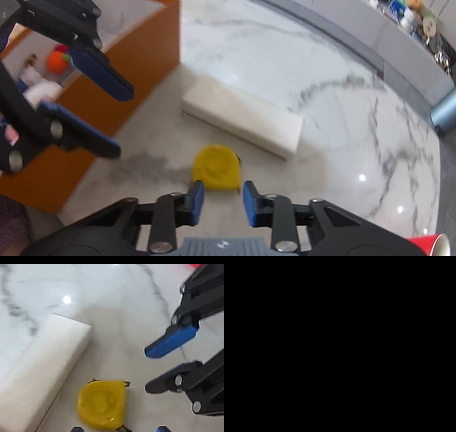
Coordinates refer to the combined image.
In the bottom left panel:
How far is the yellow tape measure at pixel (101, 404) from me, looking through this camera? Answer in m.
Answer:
approx. 0.237 m
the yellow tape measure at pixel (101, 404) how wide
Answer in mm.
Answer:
approx. 45 mm
